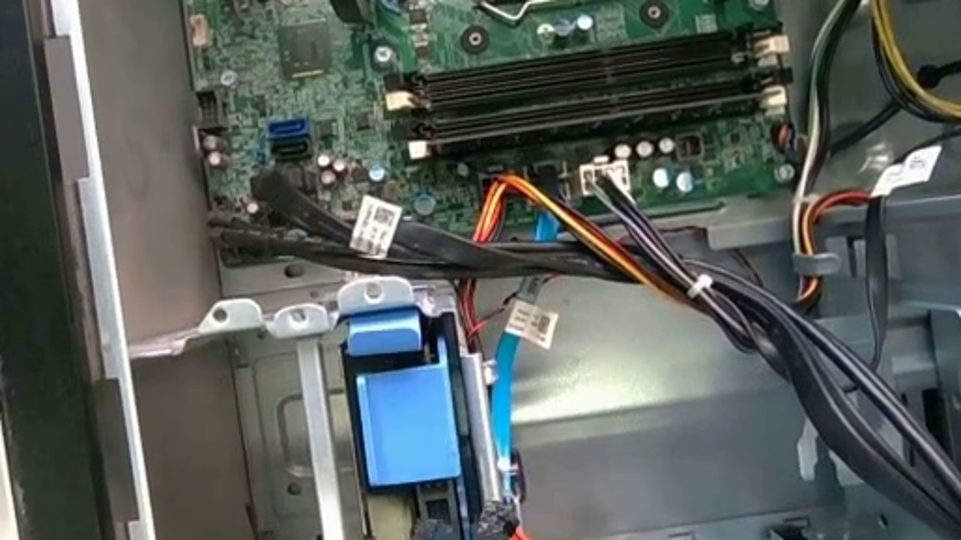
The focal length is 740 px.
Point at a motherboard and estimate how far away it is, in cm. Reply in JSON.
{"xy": [546, 15], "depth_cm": 30.9}
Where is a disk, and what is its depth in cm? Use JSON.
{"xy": [393, 426], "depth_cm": 17.1}
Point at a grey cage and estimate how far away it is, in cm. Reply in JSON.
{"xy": [286, 322], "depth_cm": 17.2}
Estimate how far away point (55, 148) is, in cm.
15.9
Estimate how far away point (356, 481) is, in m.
0.175
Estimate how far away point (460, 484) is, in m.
0.177
